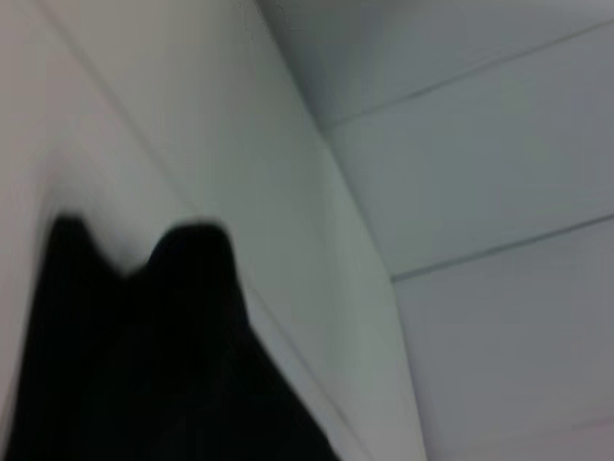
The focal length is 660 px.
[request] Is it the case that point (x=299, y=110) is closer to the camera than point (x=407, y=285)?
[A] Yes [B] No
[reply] A
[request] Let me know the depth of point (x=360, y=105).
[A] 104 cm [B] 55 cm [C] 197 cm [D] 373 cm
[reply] A
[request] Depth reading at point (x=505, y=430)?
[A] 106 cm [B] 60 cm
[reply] A
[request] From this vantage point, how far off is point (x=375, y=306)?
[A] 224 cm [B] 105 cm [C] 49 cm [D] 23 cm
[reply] B
